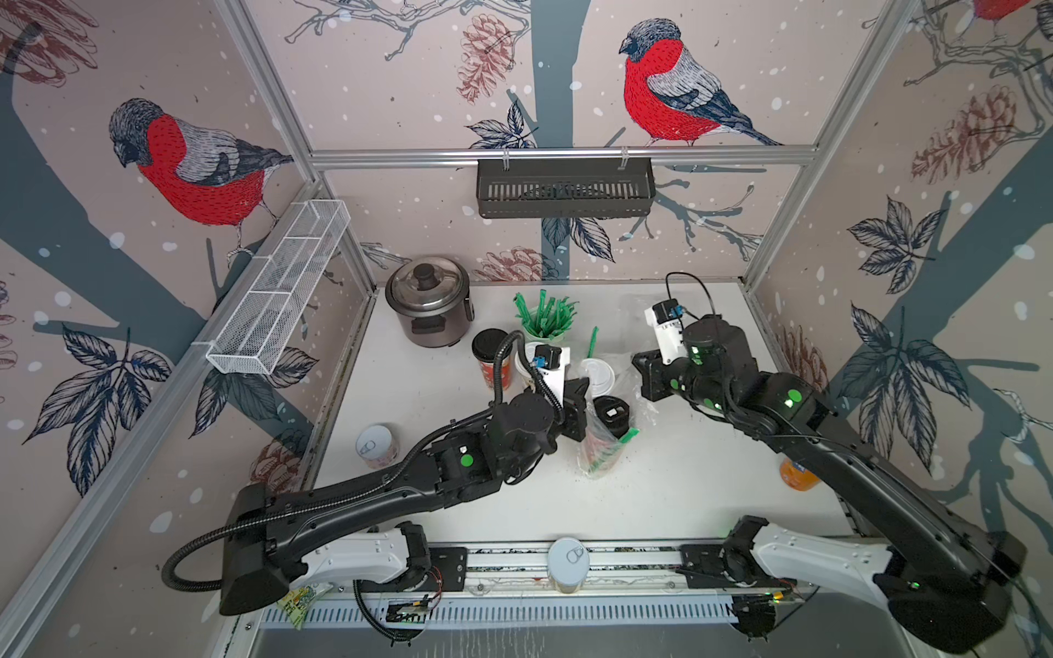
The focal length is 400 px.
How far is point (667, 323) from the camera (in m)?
0.582
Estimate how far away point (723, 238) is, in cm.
116.2
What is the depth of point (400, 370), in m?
1.064
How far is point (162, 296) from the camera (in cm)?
61.6
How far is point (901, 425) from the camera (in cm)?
72.2
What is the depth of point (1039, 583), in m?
0.533
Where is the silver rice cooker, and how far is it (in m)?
(431, 303), 0.939 m
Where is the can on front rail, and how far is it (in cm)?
(567, 559), 71.2 cm
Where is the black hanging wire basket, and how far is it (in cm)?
(572, 187), 108.1 cm
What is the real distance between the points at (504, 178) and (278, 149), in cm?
50.0
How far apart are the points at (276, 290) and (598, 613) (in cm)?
85.9
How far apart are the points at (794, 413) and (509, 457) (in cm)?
33.9
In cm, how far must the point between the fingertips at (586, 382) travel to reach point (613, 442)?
10.9
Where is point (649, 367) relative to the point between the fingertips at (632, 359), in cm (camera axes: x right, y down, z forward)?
-0.2, -0.2, -11.1
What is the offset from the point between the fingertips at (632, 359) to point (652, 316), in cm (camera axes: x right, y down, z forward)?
1.0, -7.6, -8.9
